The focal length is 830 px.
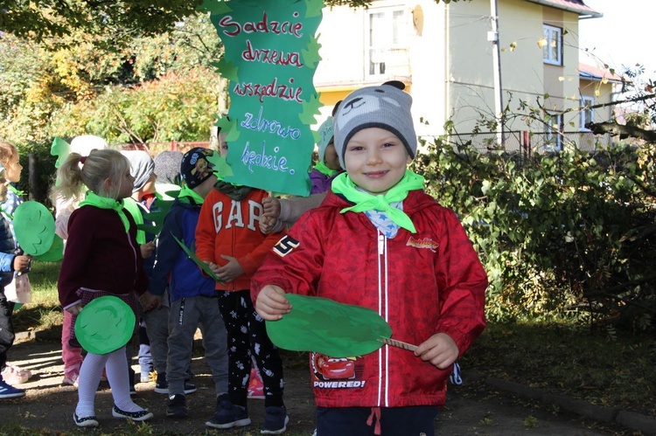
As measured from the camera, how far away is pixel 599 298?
7.10m

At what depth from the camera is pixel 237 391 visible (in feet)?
16.9

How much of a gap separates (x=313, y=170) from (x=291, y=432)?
5.38ft

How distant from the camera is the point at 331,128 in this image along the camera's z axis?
5.07 meters

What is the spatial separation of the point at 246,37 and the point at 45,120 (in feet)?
86.0

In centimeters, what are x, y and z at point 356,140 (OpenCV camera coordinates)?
(10, -28, 295)

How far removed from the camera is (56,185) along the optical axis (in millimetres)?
5879

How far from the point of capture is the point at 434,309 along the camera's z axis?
9.37ft

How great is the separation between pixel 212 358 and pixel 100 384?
5.50ft

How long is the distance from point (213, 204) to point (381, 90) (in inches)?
90.4

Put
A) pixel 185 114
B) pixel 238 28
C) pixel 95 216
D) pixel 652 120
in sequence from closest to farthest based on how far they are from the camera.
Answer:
1. pixel 238 28
2. pixel 95 216
3. pixel 652 120
4. pixel 185 114

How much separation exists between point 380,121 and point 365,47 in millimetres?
24642

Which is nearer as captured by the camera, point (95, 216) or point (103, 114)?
point (95, 216)

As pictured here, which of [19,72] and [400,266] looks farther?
[19,72]

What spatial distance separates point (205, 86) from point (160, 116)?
171 centimetres

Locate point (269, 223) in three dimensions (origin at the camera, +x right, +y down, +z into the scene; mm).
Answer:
(-323, 29, 4633)

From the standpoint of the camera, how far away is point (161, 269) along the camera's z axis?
219 inches

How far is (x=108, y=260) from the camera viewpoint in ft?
17.3

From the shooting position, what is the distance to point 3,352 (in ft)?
20.7

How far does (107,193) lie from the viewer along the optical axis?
5355 millimetres

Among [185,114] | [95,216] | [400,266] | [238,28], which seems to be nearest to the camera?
[400,266]

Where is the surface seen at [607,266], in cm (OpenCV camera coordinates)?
(234, 40, 699)

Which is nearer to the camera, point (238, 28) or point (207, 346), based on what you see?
point (238, 28)
